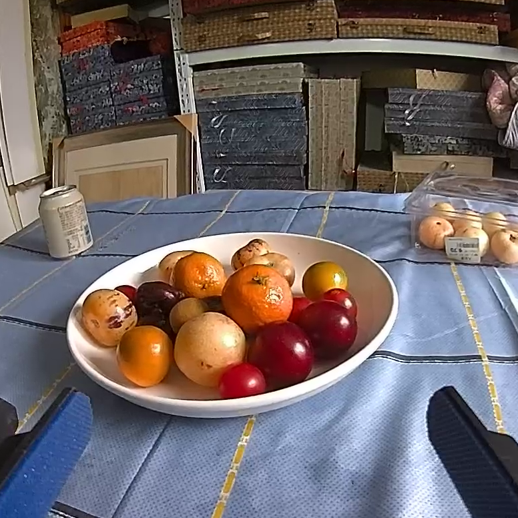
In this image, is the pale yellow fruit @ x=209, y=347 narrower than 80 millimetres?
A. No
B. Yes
B
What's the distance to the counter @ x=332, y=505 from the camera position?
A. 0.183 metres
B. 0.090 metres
A
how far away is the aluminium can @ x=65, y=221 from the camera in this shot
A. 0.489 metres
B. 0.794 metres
A
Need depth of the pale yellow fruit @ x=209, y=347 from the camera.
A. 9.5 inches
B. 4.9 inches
A
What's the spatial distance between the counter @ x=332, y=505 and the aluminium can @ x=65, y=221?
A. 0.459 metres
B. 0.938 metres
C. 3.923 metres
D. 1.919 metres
A
